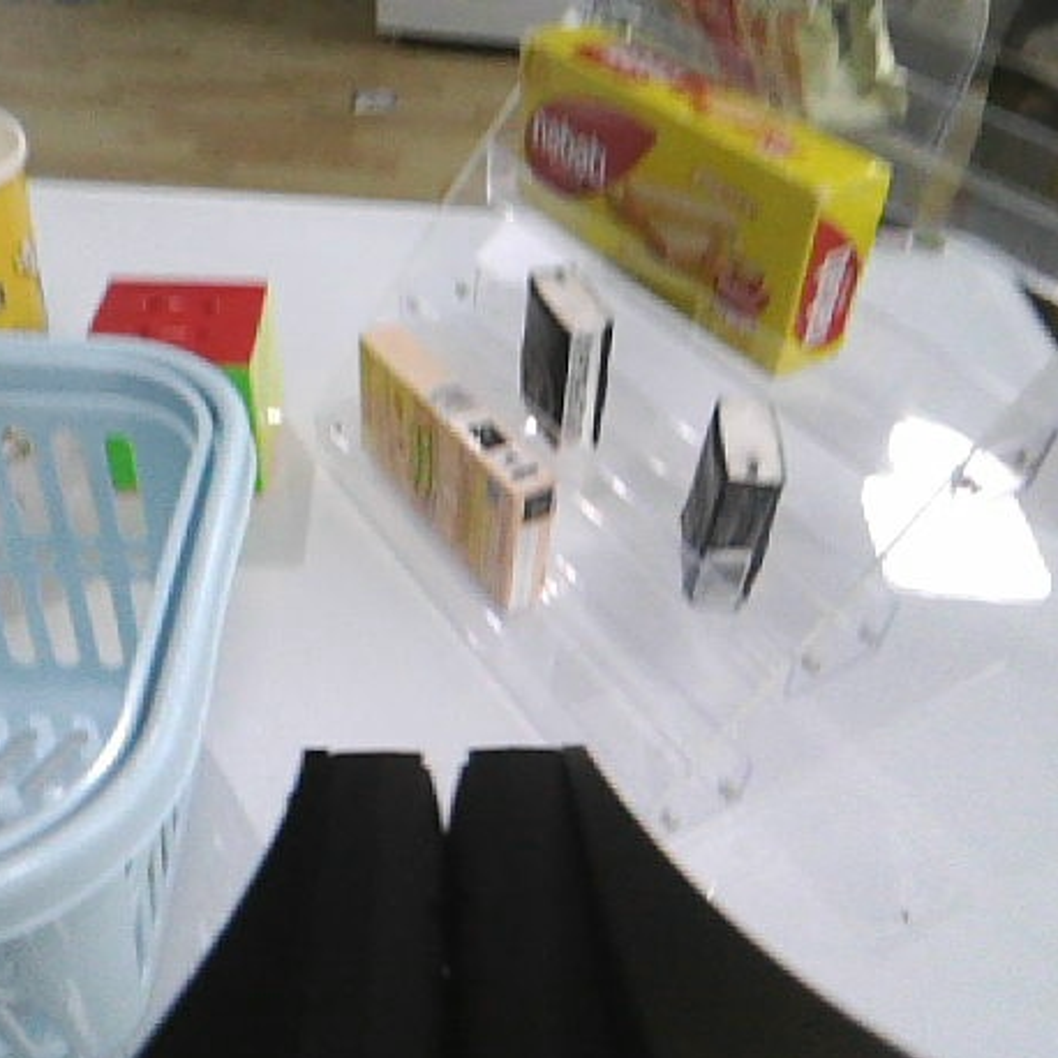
1. I'm about to grab the small carton located at column 738, row 209. How wide is it (cm)? Tell me briefly.
8.6 cm
